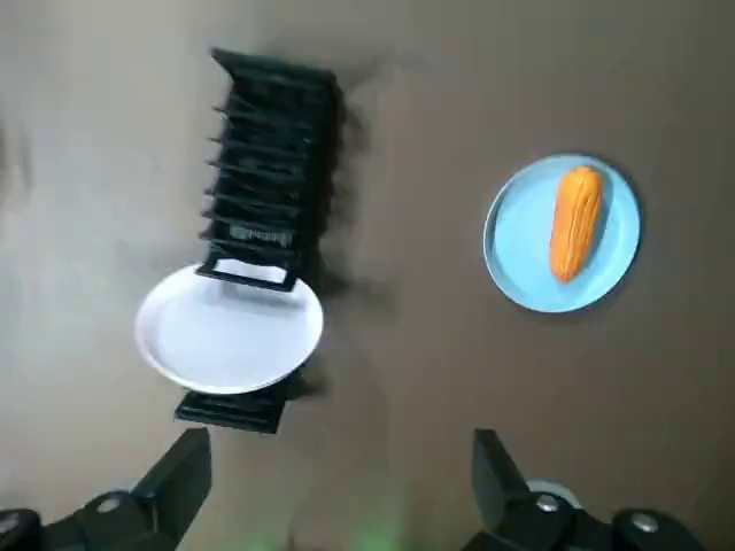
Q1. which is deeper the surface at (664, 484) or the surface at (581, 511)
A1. The surface at (664, 484)

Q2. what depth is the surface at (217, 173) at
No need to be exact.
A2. 0.47 metres

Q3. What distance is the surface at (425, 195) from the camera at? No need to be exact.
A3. 0.53 metres

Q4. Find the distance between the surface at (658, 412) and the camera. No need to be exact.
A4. 0.60 metres

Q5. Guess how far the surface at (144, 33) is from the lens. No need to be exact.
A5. 0.49 metres

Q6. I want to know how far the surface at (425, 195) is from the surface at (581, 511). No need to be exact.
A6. 0.46 metres

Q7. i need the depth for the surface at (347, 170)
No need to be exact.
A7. 0.52 metres

